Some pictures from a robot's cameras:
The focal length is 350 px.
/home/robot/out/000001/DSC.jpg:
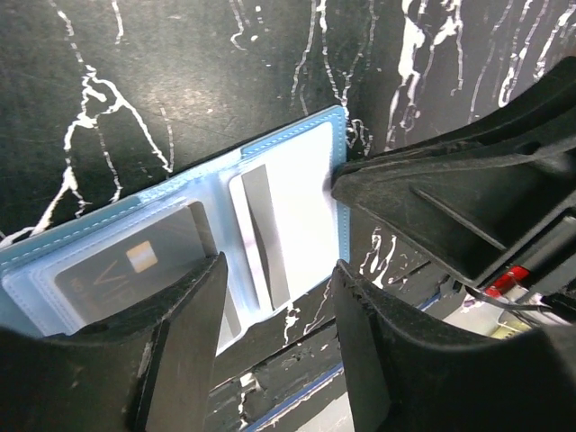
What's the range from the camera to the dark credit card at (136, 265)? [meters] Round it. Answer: 0.13 m
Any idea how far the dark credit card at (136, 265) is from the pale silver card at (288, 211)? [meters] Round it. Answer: 0.07 m
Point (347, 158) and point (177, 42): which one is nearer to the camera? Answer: point (177, 42)
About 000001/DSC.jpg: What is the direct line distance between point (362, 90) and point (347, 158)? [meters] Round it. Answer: 0.04 m
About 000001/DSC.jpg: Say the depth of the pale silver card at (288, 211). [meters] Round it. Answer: 0.17 m
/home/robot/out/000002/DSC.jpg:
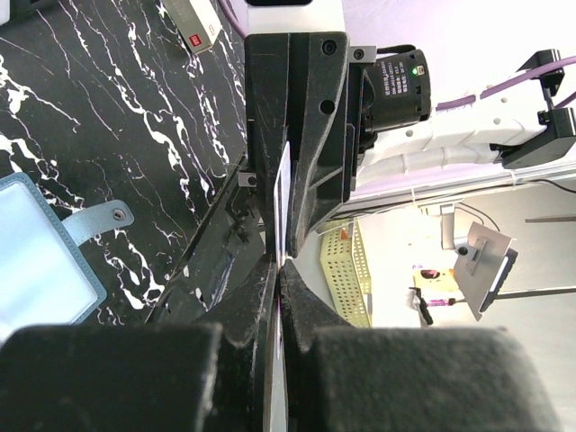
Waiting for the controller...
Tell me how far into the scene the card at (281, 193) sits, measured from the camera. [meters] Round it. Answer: 0.15 m
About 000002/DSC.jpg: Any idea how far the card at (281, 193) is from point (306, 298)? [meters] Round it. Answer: 0.07 m
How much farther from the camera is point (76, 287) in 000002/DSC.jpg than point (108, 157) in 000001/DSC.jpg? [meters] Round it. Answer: 0.12 m
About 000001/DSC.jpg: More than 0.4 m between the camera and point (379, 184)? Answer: no
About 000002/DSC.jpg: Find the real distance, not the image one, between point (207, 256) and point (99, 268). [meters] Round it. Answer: 0.15 m
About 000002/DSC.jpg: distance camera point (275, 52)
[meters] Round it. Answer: 0.19 m
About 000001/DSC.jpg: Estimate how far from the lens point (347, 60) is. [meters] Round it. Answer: 0.16 m
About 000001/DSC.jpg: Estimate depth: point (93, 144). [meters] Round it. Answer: 0.11 m
